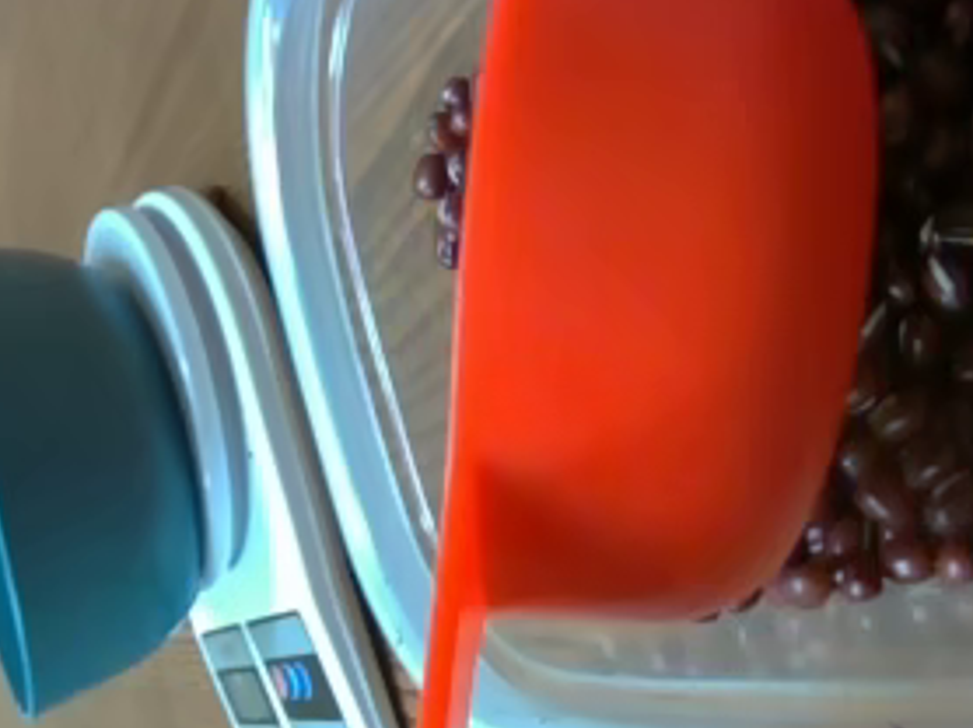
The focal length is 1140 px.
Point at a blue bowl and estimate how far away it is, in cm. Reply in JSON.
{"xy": [57, 418], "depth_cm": 33.4}
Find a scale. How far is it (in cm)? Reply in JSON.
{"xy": [281, 635], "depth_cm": 39.0}
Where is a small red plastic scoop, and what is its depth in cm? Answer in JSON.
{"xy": [670, 201], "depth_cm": 8.6}
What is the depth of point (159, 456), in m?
0.357
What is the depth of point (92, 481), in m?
0.340
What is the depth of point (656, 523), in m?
0.090
